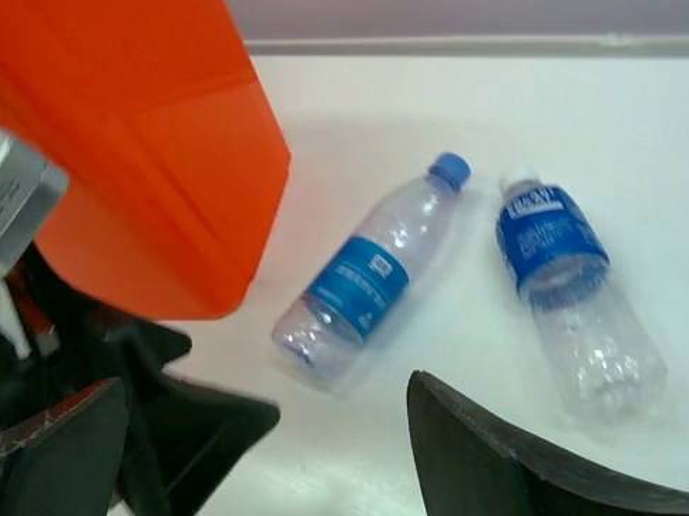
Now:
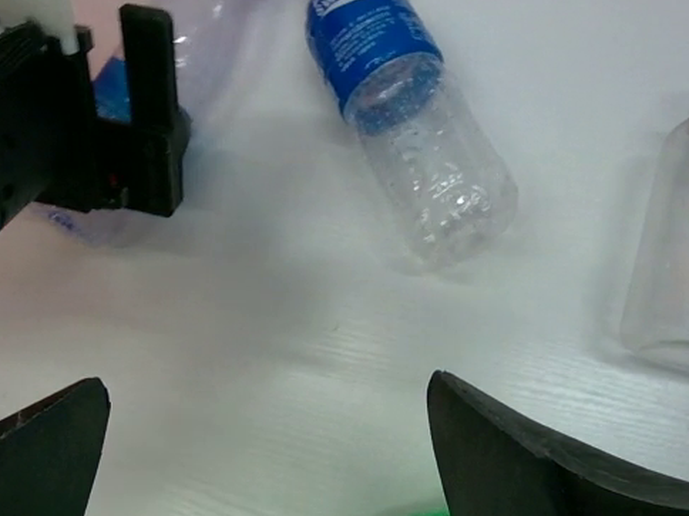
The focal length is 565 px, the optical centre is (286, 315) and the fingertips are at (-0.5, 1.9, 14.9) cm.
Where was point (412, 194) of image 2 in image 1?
[573, 358]
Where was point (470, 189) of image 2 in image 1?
[623, 359]
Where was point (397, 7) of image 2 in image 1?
[576, 220]
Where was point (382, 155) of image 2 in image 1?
[549, 326]
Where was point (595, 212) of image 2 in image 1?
out of view
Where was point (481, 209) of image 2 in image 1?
[632, 377]
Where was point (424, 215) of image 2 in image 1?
[581, 375]
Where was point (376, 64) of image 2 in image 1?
[553, 257]
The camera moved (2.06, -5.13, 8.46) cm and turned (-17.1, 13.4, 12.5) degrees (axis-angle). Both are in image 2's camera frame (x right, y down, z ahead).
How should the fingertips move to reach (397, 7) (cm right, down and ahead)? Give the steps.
Same point in image 1: (576, 220)
Lens distortion: small
With the camera's turn undone = (576, 220) rotated by (17.1, -13.4, -12.5) degrees = (401, -1)
Shift in y = -1 - 7 = -8 px, too small to triangulate
Depth ≈ 30.1 cm
Right of the camera ≈ 6.0 cm
Down from the camera ≈ -16.6 cm
Offset = (right, down, depth) - fingertips = (6.0, -16.6, 30.1) - (-0.5, 1.9, 14.9) = (6.5, -18.5, 15.2) cm
Between the fingers? no
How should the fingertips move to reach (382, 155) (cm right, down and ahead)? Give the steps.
Same point in image 1: (549, 326)
Lens distortion: small
With the camera's turn undone = (549, 326) rotated by (17.1, -13.4, -12.5) degrees = (389, 117)
Shift in y = 117 - 155 = -38 px
Pixels from centre = 117 - 315 = -198 px
Depth = (focal length * move down - pixels from centre * move ahead) / shift = (565 * (-5.13) - (-198) * 8.46) / (-38) = (-2898.45 - (-1675.08)) / (-38) = -1223.37 / (-38) = 32.2 cm
Right of the camera = (x - centre x) * depth / focal length = (382 - 286) * 32.2 / 565 = 5.5 cm
Down from the camera = (y - centre y) * depth / focal length = (155 - 315) * 32.2 / 565 = -9.1 cm
Offset = (right, down, depth) - fingertips = (5.5, -9.1, 32.2) - (-0.5, 1.9, 14.9) = (6.0, -11.0, 17.3) cm
Between the fingers? no
